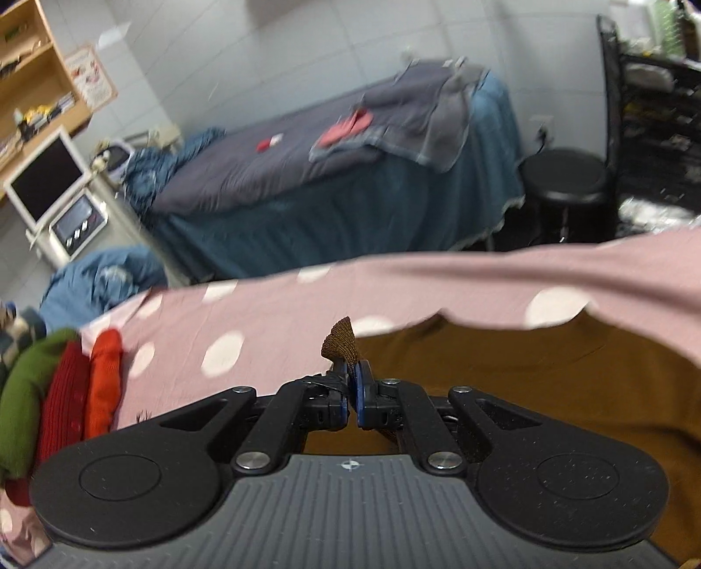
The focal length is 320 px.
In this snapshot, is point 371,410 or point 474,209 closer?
point 371,410

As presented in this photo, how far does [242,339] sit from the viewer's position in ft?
1.317

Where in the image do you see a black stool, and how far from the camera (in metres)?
(565, 180), 0.703 metres

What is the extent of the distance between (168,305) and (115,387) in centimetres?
19.4

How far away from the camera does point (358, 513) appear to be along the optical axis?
0.043 metres

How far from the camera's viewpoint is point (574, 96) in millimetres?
765

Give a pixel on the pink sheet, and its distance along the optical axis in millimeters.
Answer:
(272, 324), 402 millimeters

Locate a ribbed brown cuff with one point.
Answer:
(341,339)

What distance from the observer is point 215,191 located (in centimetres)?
98.2

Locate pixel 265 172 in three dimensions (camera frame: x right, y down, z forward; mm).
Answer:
(-237, -309, 825)

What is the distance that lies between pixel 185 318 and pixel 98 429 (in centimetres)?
23.8

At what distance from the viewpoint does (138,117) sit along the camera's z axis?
1.478 metres

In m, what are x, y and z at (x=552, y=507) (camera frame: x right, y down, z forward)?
(0.034, 0.038, 0.037)

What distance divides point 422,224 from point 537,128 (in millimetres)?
689

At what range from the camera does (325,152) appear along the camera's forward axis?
2.173 ft

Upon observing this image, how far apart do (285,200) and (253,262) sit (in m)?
0.393

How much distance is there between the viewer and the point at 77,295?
54.3cm

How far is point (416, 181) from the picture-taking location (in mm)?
660

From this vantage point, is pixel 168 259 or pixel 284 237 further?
pixel 168 259

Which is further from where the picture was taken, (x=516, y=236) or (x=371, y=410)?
(x=516, y=236)

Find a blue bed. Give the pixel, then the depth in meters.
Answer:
(351, 175), 0.686 meters
